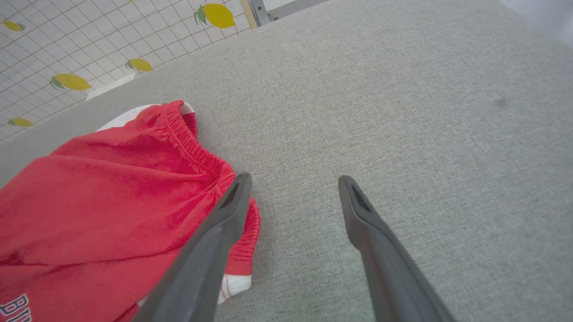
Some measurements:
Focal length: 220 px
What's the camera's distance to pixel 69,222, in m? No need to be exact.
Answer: 0.17 meters from the camera.
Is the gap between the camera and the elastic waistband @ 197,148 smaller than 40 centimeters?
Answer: yes
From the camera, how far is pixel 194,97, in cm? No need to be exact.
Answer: Approximately 26 centimeters.
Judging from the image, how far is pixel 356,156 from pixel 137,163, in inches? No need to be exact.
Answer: About 8 inches apart.
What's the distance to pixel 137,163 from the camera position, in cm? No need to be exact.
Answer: I'd estimate 20 centimeters.
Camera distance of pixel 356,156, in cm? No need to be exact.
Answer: Pixel 356,156 sits about 18 centimeters away.
